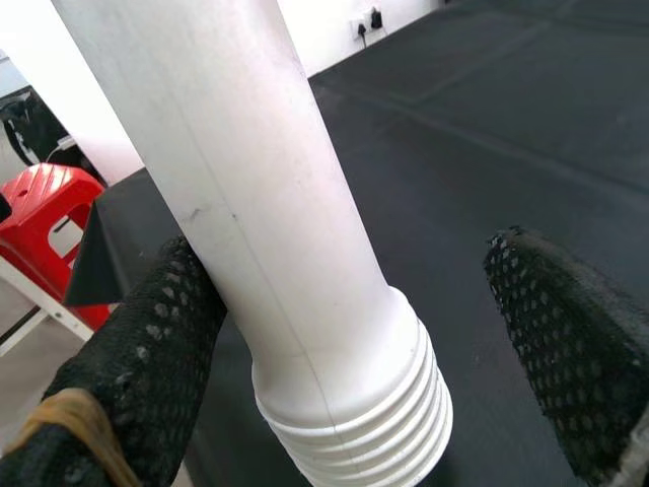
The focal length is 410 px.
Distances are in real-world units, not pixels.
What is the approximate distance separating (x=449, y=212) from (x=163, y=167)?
0.22 m

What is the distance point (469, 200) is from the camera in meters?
0.26

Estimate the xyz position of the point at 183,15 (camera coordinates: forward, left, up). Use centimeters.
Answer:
(6.2, 2.1, 3.3)

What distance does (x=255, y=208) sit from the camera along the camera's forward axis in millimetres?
71

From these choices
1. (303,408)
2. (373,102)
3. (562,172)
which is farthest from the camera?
(373,102)

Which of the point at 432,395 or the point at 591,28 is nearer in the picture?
the point at 432,395

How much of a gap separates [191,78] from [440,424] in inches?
3.82

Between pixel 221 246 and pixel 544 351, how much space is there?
0.203ft

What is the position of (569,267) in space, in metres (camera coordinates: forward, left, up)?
(0.072, -0.044, -0.005)

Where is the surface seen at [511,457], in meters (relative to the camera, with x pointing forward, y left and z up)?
(0.159, -0.074, -0.086)

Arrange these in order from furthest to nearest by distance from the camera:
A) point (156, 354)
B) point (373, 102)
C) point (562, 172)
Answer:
point (373, 102) > point (562, 172) > point (156, 354)

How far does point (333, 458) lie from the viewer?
0.09m

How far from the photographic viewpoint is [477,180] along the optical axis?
27.7 cm

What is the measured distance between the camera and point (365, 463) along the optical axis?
93 mm

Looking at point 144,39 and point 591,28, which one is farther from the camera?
point 591,28

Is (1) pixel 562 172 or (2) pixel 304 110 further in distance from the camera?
(1) pixel 562 172

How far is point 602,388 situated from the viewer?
6.0cm

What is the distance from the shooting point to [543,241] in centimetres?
8.1

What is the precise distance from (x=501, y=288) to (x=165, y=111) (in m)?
0.08

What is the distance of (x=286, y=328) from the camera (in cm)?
8.3

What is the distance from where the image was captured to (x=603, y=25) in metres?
0.39

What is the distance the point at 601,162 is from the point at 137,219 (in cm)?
35.7

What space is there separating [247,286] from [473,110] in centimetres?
31.6
